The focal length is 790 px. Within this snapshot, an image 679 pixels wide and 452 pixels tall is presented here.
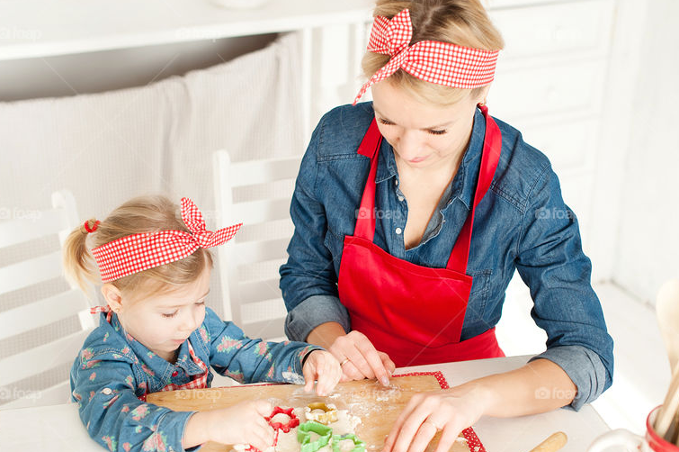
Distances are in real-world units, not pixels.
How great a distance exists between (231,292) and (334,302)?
1.38 feet

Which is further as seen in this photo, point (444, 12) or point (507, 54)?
point (507, 54)

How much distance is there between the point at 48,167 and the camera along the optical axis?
2144mm

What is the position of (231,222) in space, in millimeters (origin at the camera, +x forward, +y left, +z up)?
(1762, 239, 7)

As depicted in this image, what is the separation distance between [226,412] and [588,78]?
2076 millimetres

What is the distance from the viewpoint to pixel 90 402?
1081mm

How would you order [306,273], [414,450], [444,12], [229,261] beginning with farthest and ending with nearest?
1. [229,261]
2. [306,273]
3. [444,12]
4. [414,450]

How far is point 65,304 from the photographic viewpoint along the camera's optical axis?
1585 mm

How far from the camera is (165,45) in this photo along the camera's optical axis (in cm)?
246

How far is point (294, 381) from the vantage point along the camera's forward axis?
1.21 m

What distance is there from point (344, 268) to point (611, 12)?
167 centimetres

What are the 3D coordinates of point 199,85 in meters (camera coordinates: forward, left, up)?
(2.19, 0.39, 0.39)

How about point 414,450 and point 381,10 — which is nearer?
point 414,450

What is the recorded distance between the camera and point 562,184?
280cm

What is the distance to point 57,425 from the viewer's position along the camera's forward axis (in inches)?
43.4

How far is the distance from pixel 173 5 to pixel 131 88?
10.3 inches

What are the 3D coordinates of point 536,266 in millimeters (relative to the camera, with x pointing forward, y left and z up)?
(1320, -330, -69)

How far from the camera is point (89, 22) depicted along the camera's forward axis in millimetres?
2075

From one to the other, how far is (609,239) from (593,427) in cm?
201

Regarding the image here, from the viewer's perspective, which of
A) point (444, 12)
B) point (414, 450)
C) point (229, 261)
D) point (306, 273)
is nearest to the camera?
point (414, 450)

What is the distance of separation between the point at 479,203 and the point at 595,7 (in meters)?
1.53

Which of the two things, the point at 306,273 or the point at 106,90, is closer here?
the point at 306,273

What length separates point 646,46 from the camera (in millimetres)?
2704
